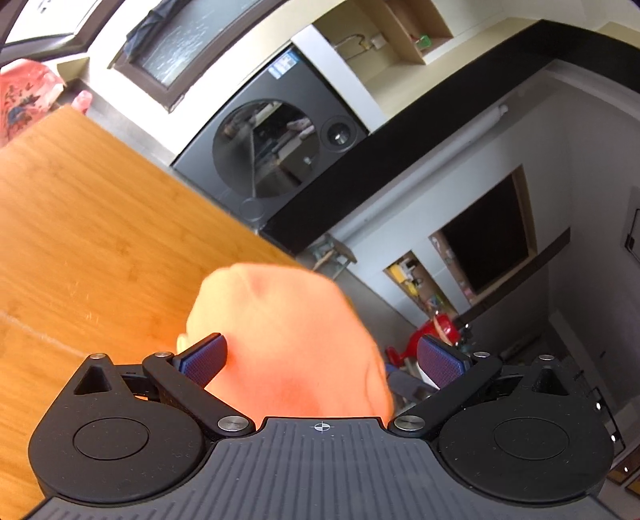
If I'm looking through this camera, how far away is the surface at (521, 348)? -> Approximately 5.79 metres
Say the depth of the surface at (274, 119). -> Approximately 1.27 metres
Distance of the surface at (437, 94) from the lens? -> Approximately 1.42 metres
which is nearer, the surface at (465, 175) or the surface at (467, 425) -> The surface at (467, 425)
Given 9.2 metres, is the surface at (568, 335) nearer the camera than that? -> Yes
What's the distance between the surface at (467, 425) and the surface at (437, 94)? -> Approximately 1.83 metres
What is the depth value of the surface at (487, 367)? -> Approximately 0.08 metres
